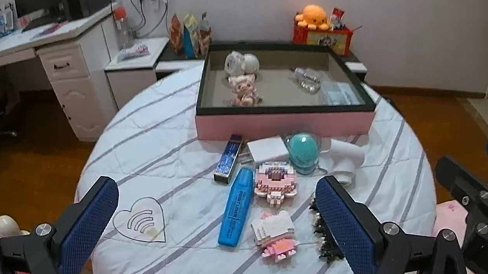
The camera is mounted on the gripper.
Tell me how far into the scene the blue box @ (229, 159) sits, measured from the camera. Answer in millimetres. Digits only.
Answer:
310
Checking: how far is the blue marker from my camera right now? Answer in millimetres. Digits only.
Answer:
253
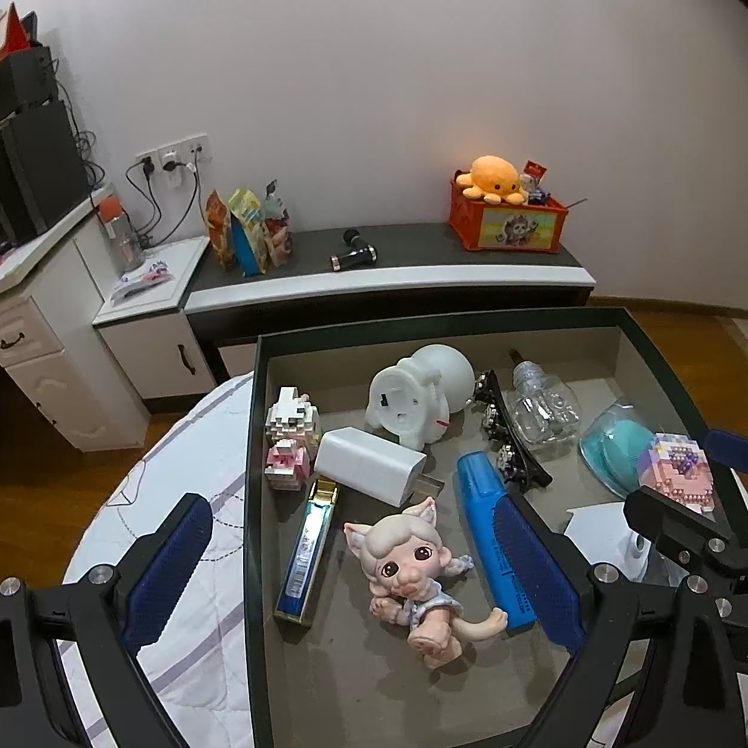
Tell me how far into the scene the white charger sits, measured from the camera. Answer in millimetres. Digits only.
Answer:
178
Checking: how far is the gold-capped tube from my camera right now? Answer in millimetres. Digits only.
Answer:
169
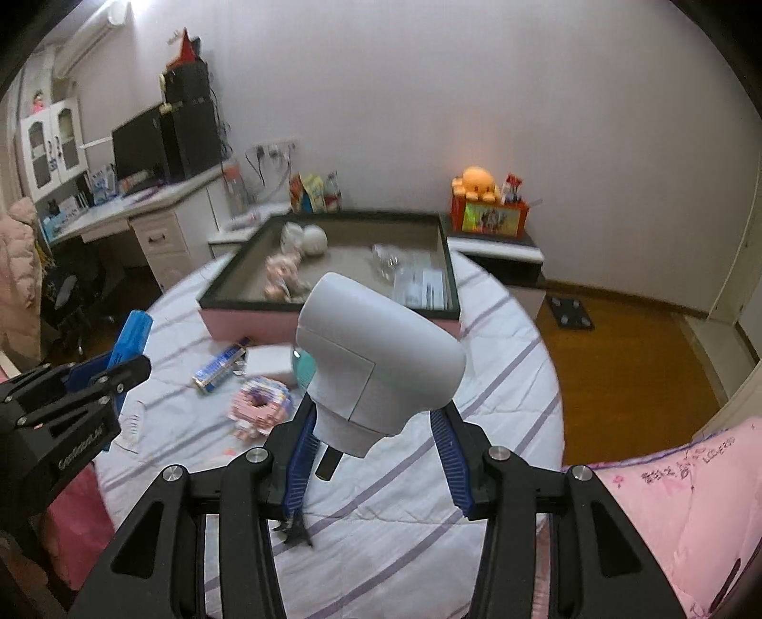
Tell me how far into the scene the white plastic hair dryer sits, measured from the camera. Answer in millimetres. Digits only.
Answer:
83
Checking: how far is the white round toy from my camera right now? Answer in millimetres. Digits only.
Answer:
408
